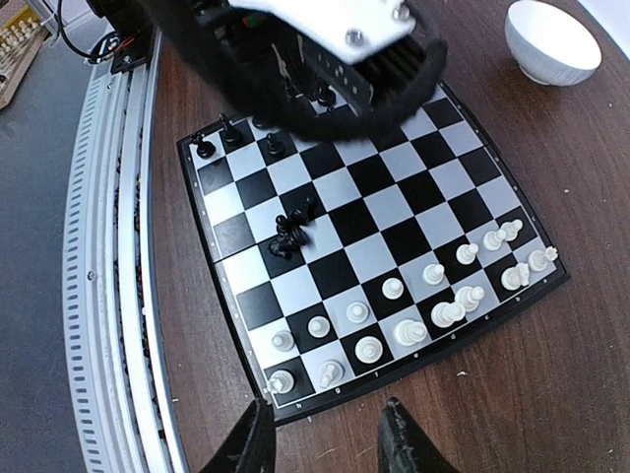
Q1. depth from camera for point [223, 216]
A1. 28.2 cm from the camera.

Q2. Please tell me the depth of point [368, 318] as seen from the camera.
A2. 24.2 cm, roughly.

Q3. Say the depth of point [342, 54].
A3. 10.2 cm, roughly.

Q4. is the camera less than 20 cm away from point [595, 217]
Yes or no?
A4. No

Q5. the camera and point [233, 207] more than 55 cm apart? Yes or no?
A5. No

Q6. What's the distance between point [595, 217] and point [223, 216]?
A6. They're about 36.2 cm apart.

